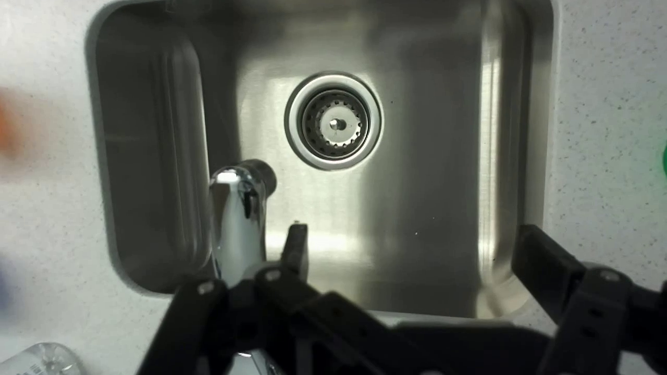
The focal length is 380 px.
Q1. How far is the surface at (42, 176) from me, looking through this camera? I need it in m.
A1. Approximately 0.372 m.

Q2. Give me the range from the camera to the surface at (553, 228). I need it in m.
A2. It's roughly 0.276 m from the lens.

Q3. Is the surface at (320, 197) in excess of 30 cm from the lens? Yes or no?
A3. Yes

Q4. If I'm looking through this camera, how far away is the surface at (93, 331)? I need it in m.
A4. I'd say 0.387 m.

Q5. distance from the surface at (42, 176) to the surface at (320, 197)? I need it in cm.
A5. About 28.7 cm, straight-line.

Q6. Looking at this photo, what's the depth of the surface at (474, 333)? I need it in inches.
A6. Close to 3.7 in.

